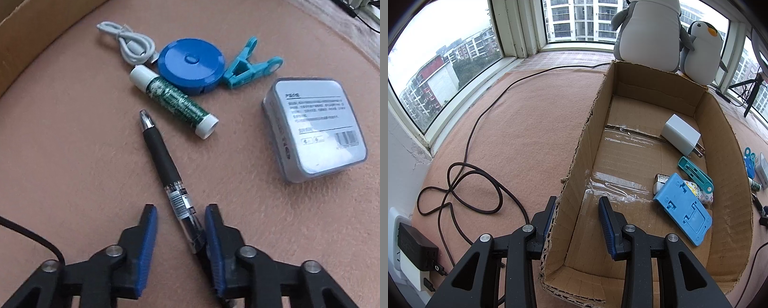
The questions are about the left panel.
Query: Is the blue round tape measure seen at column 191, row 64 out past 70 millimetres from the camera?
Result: yes
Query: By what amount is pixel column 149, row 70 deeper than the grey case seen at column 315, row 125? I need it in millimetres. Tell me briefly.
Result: Close to 20 millimetres.
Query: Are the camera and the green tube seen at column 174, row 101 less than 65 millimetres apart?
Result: no
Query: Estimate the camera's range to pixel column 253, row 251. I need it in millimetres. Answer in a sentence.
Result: The depth is 75 millimetres.
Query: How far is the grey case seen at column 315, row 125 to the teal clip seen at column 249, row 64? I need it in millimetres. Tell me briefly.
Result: Close to 65 millimetres.
